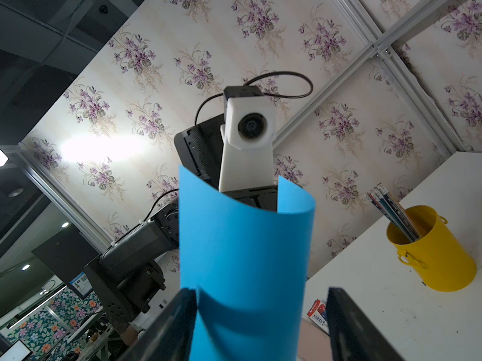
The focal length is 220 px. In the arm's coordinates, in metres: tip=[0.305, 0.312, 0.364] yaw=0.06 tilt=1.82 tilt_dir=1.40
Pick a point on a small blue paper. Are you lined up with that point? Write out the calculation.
Small blue paper: pixel (229, 343)
Going straight down, the gripper lands at: (289, 334)
Error right in the picture ≈ -0.016 m
Error up in the picture ≈ -0.009 m
Picture right, in the arm's axes = (cos(yaw), sin(yaw)) = (cos(0.06), sin(0.06)) = (0.998, 0.060)
Picture up, in the arm's axes = (-sin(yaw), cos(yaw)) = (-0.060, 0.998)
Move = error right · picture right + error up · picture up = -0.016 · (0.998, 0.060) + (-0.009) · (-0.060, 0.998) = (-0.015, -0.010) m
Target = tip + move = (0.305, 0.312) + (-0.015, -0.010) = (0.290, 0.302) m
Distance to move = √((-0.015)² + (-0.010)²) = 0.018 m
Lined up (within 0.02 m)? 0.018 < 0.02, so yes
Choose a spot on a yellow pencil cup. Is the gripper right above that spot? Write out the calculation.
Yellow pencil cup: pixel (444, 267)
Going straight down, the gripper lands at: (289, 334)
Error right in the picture ≈ 0.154 m
Error up in the picture ≈ 0.273 m
Picture right, in the arm's axes = (cos(yaw), sin(yaw)) = (cos(0.06), sin(0.06)) = (0.998, 0.060)
Picture up, in the arm's axes = (-sin(yaw), cos(yaw)) = (-0.060, 0.998)
Move = error right · picture right + error up · picture up = 0.154 · (0.998, 0.060) + 0.273 · (-0.060, 0.998) = (0.137, 0.282) m
Target = tip + move = (0.305, 0.312) + (0.137, 0.282) = (0.442, 0.594) m
Distance to move = √(0.137² + 0.282²) = 0.314 m
Lined up (within 0.02 m)? 0.314 ≥ 0.02, so no
